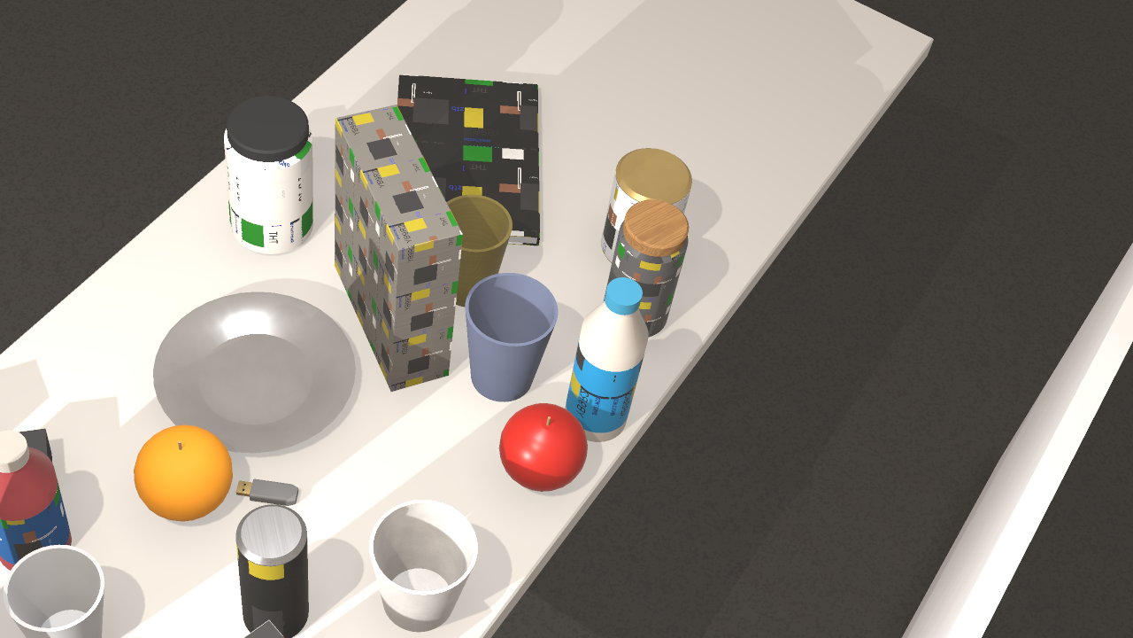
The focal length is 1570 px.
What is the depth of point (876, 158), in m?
2.612
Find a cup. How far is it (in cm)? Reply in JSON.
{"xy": [57, 594], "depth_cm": 124.9}
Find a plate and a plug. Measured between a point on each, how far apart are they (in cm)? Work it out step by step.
Plate: pixel (255, 370), depth ≈ 143.1 cm
Plug: pixel (268, 492), depth ≈ 134.9 cm
Gap across the image ≈ 10.5 cm
Depth gap = 143.1 − 134.9 = 8.2 cm
Distance = √(gap across the image² + depth gap²) = √(10.5² + 8.2²) = 13.3 cm
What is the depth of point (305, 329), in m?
1.458
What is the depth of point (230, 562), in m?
1.314
